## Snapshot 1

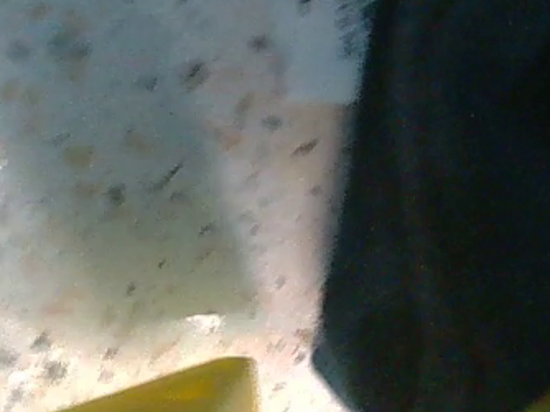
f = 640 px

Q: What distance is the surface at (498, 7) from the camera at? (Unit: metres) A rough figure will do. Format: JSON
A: {"answer_m": 0.07}
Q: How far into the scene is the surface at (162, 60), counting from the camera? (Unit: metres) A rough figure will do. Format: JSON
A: {"answer_m": 0.08}
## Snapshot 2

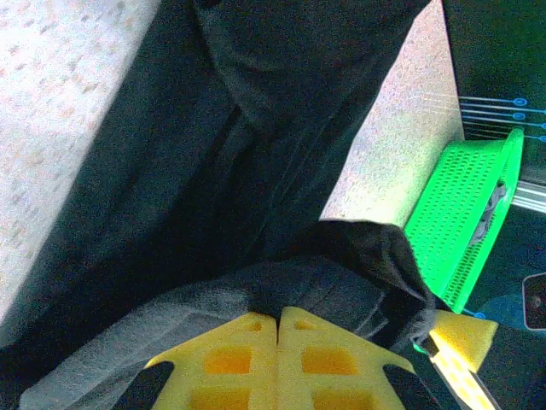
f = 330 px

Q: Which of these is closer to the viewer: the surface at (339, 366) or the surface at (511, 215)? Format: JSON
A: {"answer": "surface at (339, 366)"}
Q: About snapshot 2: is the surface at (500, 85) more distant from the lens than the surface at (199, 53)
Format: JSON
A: {"answer": true}
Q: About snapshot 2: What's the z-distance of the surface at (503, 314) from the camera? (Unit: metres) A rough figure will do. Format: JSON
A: {"answer_m": 0.64}
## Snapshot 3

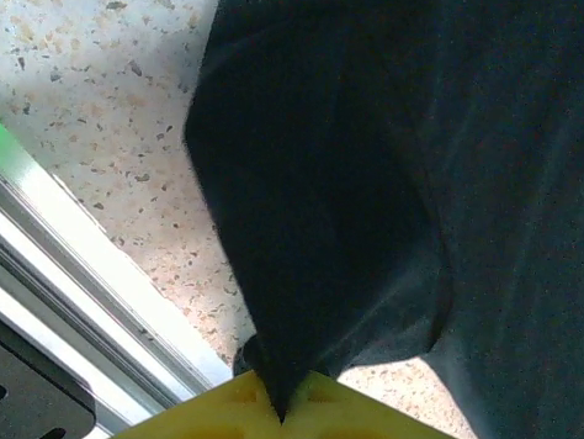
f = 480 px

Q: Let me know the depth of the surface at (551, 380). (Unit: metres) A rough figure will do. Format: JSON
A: {"answer_m": 0.28}
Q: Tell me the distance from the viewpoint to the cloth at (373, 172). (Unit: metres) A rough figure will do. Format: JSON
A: {"answer_m": 0.18}
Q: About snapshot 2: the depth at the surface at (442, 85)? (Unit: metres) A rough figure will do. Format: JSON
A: {"answer_m": 0.48}
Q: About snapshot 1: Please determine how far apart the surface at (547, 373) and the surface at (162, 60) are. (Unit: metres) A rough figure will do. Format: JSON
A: {"answer_m": 0.06}
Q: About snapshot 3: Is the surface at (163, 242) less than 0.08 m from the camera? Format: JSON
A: {"answer": false}
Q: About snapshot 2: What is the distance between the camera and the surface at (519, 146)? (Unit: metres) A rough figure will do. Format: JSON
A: {"answer_m": 0.53}
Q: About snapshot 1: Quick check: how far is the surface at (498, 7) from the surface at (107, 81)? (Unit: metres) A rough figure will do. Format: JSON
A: {"answer_m": 0.05}
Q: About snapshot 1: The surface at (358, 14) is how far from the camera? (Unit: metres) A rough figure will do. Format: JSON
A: {"answer_m": 0.08}
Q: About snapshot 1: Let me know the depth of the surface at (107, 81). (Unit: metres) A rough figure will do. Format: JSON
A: {"answer_m": 0.08}
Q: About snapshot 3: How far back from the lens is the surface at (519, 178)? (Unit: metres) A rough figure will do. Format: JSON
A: {"answer_m": 0.21}
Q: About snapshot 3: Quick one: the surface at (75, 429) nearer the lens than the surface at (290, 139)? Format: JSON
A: {"answer": false}
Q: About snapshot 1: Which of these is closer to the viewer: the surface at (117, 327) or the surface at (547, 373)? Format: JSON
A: {"answer": "surface at (547, 373)"}
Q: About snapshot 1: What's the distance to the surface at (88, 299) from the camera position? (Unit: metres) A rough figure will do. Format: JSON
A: {"answer_m": 0.10}
